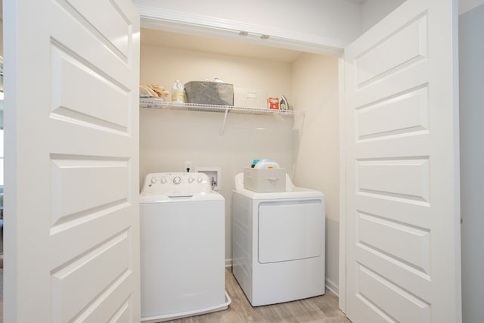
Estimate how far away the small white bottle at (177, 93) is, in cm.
220.1
